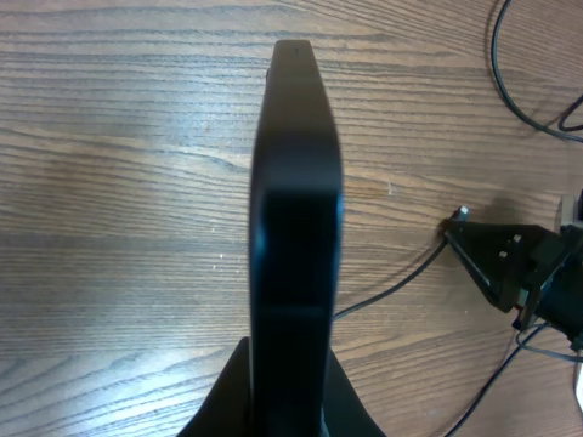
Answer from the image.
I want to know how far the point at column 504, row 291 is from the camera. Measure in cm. about 34.9 centimetres
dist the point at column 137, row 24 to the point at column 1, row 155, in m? about 0.129 metres
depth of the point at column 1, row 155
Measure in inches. about 9.9 inches
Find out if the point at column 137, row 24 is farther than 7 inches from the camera yes
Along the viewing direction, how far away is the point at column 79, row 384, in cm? about 29.0 centimetres
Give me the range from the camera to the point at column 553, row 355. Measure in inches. about 19.9 inches
